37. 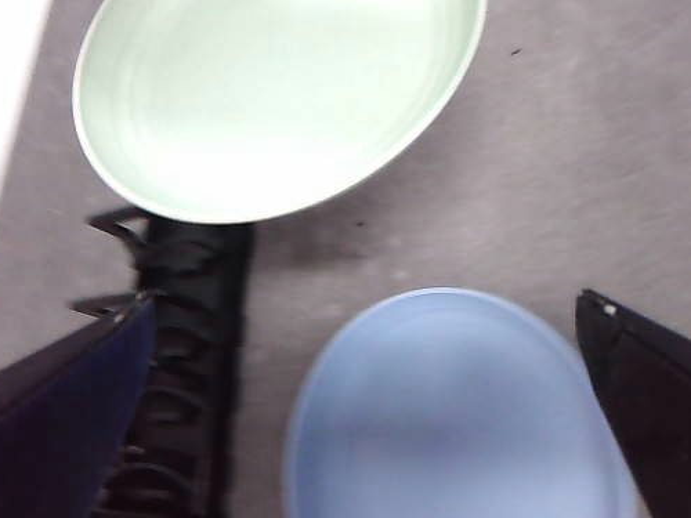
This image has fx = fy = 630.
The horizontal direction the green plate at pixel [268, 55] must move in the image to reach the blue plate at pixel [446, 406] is right.
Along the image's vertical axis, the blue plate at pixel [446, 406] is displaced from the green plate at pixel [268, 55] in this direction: down.
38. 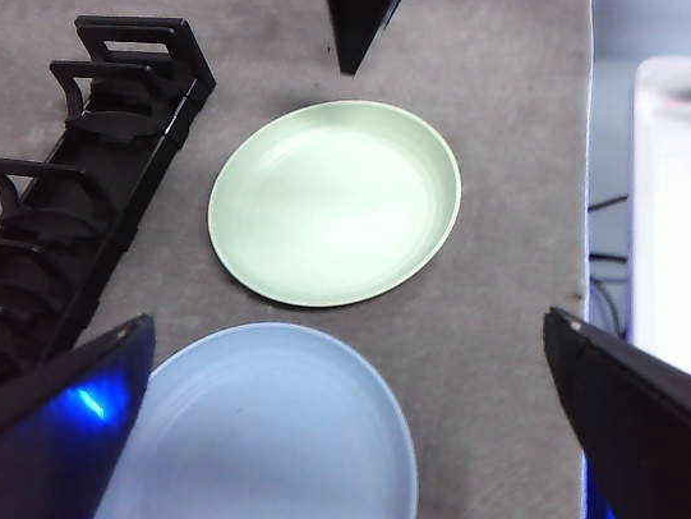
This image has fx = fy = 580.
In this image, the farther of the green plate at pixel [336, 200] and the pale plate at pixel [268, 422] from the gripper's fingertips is the green plate.
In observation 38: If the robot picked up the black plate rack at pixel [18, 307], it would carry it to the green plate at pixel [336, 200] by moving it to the right in the frame.
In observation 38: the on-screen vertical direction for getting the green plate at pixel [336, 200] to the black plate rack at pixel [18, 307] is down
